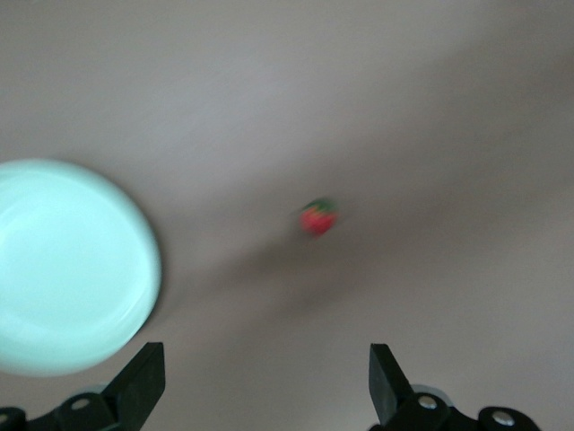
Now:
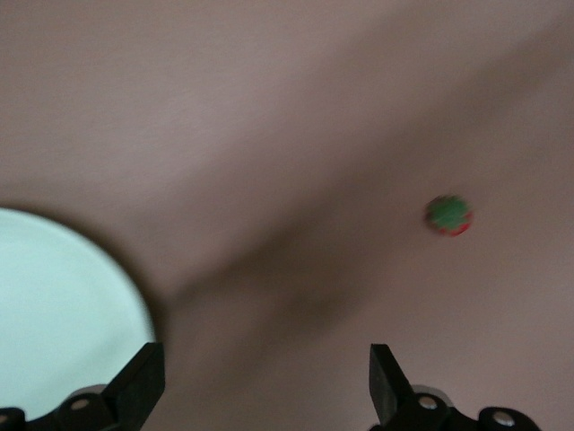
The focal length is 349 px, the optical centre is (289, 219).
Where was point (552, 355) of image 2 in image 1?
[465, 355]
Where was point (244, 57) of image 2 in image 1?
[253, 88]
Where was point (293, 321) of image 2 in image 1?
[260, 288]
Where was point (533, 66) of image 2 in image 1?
[475, 125]
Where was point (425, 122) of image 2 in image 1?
[383, 155]
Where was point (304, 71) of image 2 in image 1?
[296, 104]
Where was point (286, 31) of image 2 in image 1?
[287, 74]
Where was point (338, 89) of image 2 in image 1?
[319, 121]
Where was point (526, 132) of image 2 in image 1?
[464, 174]
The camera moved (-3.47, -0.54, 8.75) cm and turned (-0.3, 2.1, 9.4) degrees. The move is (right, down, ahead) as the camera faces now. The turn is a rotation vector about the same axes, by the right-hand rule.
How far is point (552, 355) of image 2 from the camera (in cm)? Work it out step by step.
Same point in image 1: (465, 355)
Lens distortion: small
Corrected for the turn = (465, 355) rotated by (0.3, -2.1, -9.4) degrees = (468, 322)
Shift in x = 468 - 552 = -84 px
Pixels from centre = 468 - 289 = 179 px
Depth = (focal length * move right - pixels from centre * move ahead) / shift = (349 * (-3.47) - 179 * 8.75) / (-84) = (-1211.03 - 1566.25) / (-84) = -2777.28 / (-84) = 33.1 cm
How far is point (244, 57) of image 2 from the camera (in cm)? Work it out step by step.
Same point in image 1: (253, 88)
Lens distortion: small
Corrected for the turn = (253, 88) rotated by (0.3, -2.1, -9.4) degrees = (219, 94)
Shift in y = 94 - 57 = 37 px
Pixels from centre = 94 - 219 = -125 px
Depth = (focal length * move down - pixels from centre * move ahead) / shift = (349 * (-0.54) - (-125) * 8.75) / 37 = (-188.46 - (-1093.75)) / 37 = 905.29 / 37 = 24.5 cm
